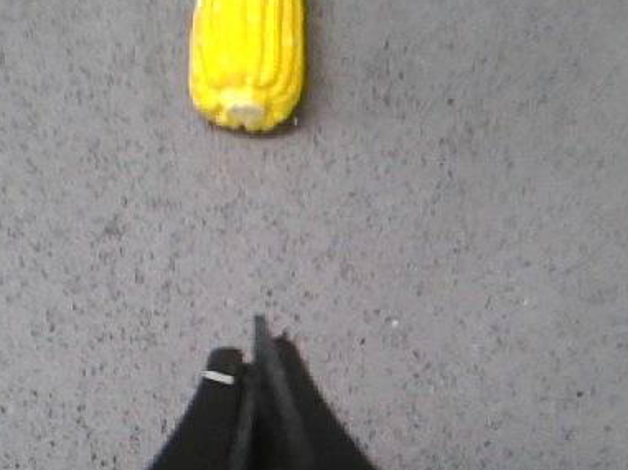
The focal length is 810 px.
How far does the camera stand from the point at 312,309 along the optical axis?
328mm

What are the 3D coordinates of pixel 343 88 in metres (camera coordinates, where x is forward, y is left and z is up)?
(0.389, -0.014, 0.070)

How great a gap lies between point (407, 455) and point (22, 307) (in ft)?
0.518

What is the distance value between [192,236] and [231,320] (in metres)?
0.042

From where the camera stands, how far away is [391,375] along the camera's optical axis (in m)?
0.316

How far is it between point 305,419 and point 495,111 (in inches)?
12.51

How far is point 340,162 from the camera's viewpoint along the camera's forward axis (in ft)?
1.201

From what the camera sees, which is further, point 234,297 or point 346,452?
point 234,297

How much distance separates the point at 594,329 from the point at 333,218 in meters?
0.111

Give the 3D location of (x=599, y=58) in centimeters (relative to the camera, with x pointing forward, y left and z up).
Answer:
(40.9, -13.9, 8.7)

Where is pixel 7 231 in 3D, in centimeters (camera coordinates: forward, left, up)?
(33.4, 12.9, 0.1)

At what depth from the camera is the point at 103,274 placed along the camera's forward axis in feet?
1.075

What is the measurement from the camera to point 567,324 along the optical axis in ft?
1.094

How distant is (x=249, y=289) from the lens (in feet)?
1.081

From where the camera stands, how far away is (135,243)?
1.104 feet

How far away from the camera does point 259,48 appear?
342mm

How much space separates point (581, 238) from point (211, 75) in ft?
0.559

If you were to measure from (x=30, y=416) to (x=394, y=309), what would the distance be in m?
0.145

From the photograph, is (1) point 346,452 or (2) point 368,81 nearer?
(1) point 346,452

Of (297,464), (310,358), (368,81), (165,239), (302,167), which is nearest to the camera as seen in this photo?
(297,464)

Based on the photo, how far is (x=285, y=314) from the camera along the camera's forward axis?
0.325 meters

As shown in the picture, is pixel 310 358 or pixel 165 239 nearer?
pixel 310 358

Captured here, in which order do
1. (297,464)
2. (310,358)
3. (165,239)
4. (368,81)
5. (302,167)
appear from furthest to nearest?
1. (368,81)
2. (302,167)
3. (165,239)
4. (310,358)
5. (297,464)
